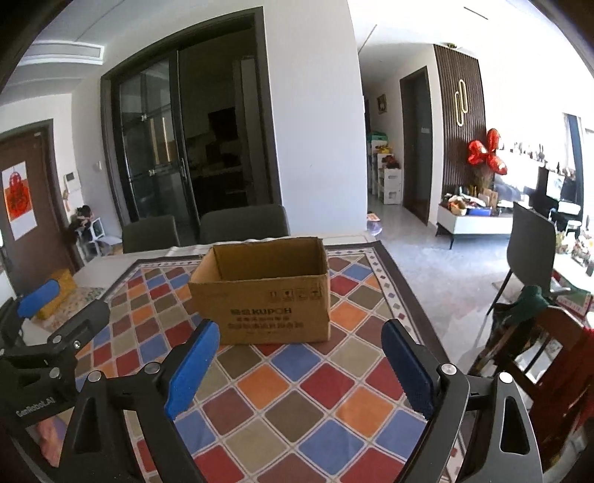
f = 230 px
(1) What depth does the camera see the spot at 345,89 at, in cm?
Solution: 117.5 cm.
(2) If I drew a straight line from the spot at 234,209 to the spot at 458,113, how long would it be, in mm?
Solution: 2530 mm.
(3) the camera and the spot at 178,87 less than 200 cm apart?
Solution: Yes.
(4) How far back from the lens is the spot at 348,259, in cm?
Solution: 66.9 cm.
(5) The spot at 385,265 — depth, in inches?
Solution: 24.4 in.
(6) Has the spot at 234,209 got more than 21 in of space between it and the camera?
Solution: Yes.
